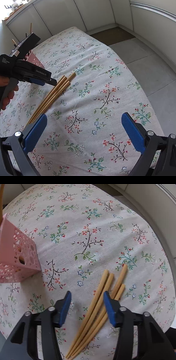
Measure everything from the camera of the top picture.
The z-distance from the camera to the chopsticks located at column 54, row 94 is 25.2 centimeters.
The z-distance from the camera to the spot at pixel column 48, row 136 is 18.7 centimeters.
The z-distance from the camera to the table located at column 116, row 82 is 21.1 centimeters.
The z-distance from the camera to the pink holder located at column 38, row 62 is 33.2 centimeters.
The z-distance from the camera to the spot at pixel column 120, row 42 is 80.5 centimeters.
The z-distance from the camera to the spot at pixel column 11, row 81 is 13.9 centimeters.
